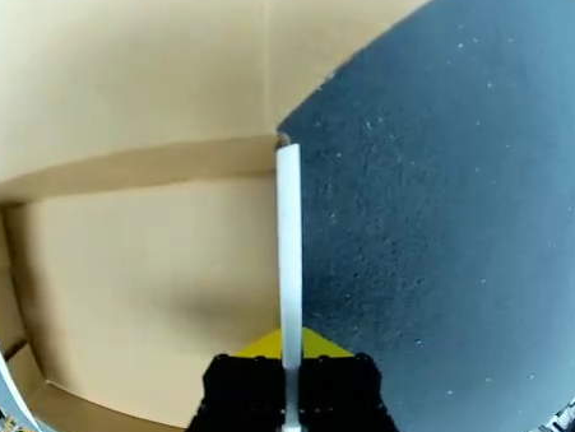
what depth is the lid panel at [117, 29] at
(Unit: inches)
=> 3.8
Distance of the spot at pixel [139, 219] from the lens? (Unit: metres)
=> 0.105
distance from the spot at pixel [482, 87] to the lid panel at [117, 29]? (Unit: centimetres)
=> 19.9
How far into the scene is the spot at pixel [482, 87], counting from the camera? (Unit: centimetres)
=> 10.4
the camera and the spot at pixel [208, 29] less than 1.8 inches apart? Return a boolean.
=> false
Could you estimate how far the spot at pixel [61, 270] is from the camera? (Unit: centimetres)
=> 9.9
